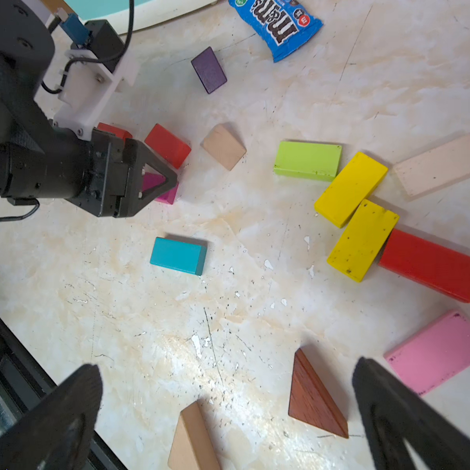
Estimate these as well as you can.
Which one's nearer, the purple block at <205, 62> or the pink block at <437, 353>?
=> pink block
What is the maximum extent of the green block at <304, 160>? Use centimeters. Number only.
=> 5.9
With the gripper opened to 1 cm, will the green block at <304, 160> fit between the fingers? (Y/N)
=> N
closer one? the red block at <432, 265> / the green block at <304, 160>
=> red block
